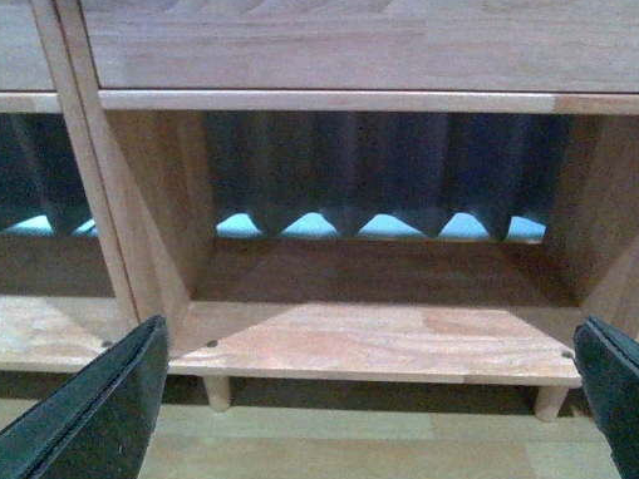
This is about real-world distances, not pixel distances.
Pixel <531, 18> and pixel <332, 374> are 448 mm apart.
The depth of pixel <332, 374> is 627 mm.
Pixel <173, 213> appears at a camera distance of 627 mm.
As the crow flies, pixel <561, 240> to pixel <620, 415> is 750 mm.
